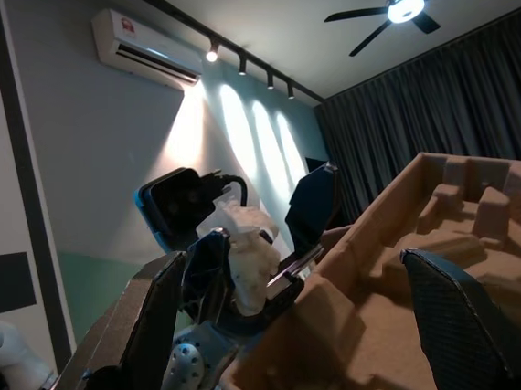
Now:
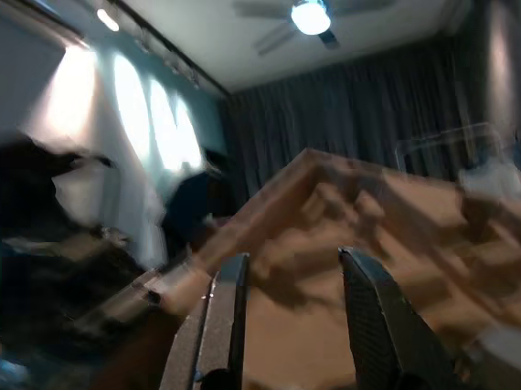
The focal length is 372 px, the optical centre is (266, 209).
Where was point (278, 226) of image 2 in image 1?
[391, 220]
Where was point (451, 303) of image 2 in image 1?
out of view
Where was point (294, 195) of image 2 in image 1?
[405, 189]
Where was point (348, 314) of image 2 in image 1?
on the gripper
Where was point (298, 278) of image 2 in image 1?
hidden
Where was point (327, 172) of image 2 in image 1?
[438, 160]
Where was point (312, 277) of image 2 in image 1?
hidden
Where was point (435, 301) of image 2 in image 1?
out of view
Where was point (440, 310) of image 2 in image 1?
out of view
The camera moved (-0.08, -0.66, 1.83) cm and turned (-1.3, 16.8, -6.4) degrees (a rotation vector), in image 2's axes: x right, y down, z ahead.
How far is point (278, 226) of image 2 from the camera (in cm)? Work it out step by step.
In image 1: (391, 220)
Lens distortion: small
Without the rotation = (391, 220) rotated by (1.3, -16.8, 6.4) degrees = (276, 218)
Shift in y = 218 − 226 = -8 px, too small to triangulate
Depth by eye ≈ 37.2 cm
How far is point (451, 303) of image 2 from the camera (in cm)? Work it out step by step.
In image 1: out of view, so can't triangulate
Depth by eye ≈ 28.3 cm
